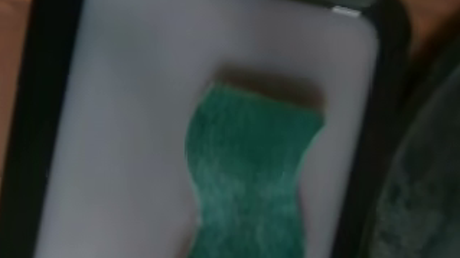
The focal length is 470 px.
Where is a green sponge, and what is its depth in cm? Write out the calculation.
Position in the image: (250, 196)
Opposite edges: (194, 191), (300, 207)
Size in the image = sqrt((300 - 194)^2 + (207 - 191)^2) = 107 px
Physical size ≈ 5.7 cm
Depth = focal length * physical size / size in the image = 470 * 5.7 / 107 = 25.0 cm
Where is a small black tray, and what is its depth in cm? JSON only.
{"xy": [38, 116], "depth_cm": 24.7}
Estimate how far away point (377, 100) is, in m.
0.264
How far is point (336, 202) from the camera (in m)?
0.277
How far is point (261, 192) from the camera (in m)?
0.248
